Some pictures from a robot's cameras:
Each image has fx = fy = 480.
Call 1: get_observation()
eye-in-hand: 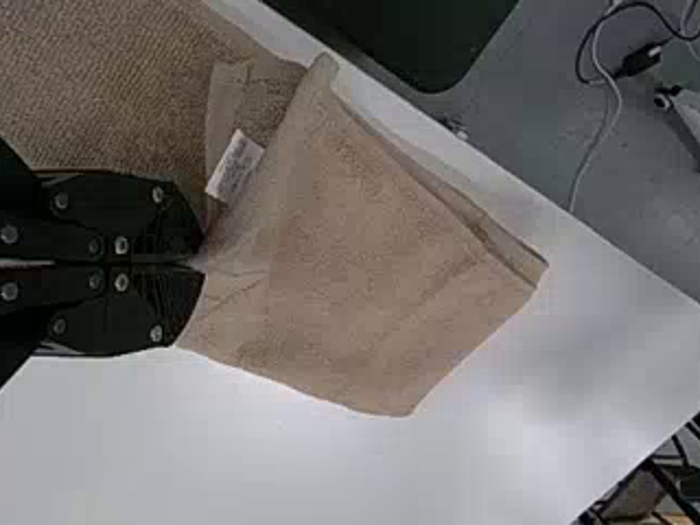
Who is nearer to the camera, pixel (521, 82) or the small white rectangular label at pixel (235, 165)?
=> small white rectangular label at pixel (235, 165)
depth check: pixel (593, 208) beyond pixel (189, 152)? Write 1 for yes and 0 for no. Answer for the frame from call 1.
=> 1
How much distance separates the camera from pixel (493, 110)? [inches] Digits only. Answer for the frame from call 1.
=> 47.5
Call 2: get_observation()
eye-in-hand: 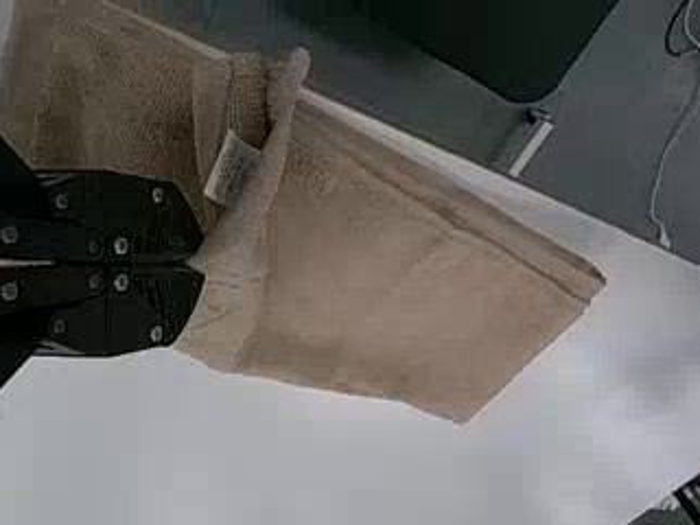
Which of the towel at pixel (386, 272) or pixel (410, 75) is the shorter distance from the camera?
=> towel at pixel (386, 272)
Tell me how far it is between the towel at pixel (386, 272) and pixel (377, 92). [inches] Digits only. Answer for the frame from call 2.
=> 33.8
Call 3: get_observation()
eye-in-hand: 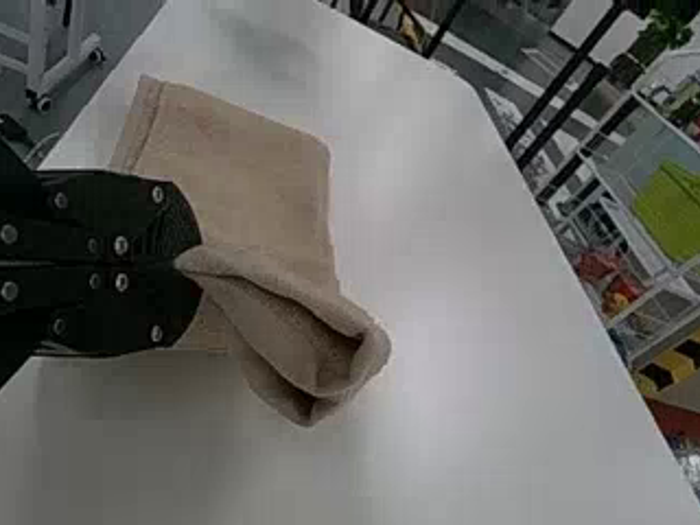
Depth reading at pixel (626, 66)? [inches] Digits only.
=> 299.1
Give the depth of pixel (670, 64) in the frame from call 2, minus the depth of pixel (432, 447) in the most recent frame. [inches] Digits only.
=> 34.6
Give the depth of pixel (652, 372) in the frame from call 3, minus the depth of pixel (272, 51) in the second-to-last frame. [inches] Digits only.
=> 41.1
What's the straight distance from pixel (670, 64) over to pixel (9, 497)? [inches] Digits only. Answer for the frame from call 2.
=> 61.4
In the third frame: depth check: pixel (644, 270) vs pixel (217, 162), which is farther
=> pixel (644, 270)
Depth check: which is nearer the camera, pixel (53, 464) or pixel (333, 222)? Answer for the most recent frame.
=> pixel (53, 464)
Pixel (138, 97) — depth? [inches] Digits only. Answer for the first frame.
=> 8.6
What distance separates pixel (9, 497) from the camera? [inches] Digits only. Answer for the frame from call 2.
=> 15.8
